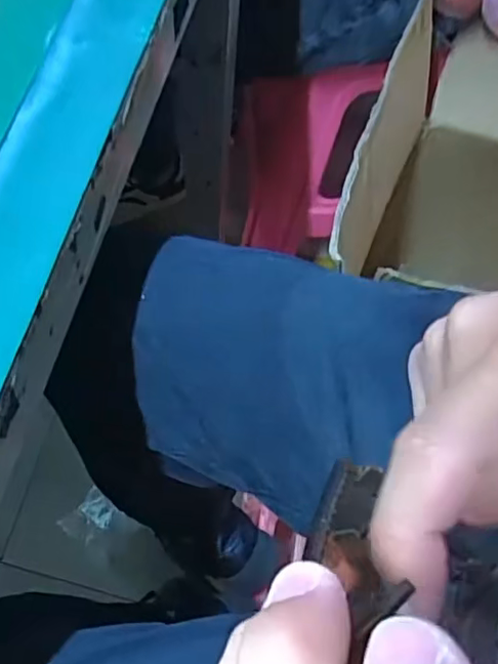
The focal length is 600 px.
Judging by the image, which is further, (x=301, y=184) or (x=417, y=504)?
(x=301, y=184)

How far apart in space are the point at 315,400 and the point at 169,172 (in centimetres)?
85.0

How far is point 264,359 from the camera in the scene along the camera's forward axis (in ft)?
1.209

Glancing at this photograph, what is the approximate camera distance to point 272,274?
1.358 feet

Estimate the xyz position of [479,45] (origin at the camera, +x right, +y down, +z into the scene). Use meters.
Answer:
(0.272, -0.339, 0.790)

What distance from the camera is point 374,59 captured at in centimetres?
76.6

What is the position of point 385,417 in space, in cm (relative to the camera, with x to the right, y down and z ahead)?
(8.0, 5.4, 36.4)

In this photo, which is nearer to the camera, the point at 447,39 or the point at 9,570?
the point at 447,39

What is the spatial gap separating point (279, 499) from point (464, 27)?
626 millimetres

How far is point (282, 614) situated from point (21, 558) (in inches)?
35.84

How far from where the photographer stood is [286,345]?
36.9 centimetres

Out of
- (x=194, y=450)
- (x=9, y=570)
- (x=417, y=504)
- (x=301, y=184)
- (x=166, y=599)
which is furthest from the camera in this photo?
(x=301, y=184)

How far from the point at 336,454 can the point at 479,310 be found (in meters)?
0.216

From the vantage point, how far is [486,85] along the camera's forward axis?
80.3 centimetres

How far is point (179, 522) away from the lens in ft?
2.335

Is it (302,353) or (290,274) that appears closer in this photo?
(302,353)

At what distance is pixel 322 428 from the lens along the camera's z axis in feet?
1.210

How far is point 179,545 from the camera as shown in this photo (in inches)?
28.87

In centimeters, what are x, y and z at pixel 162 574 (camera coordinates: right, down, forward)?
(-15.0, 41.8, 97.2)

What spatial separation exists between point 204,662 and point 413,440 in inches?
10.30

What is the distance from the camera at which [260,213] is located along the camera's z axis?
1.259 m

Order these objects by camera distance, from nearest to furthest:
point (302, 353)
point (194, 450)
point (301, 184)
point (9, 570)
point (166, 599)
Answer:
point (302, 353)
point (194, 450)
point (166, 599)
point (9, 570)
point (301, 184)

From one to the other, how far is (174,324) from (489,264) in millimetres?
741
